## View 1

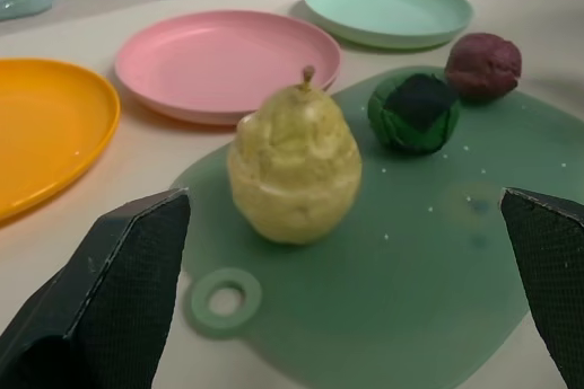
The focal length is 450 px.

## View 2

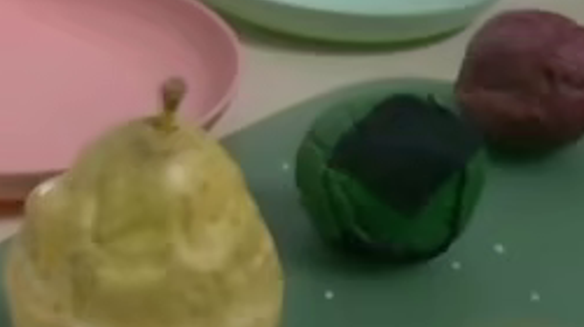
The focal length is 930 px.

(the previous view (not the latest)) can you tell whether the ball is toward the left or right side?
right

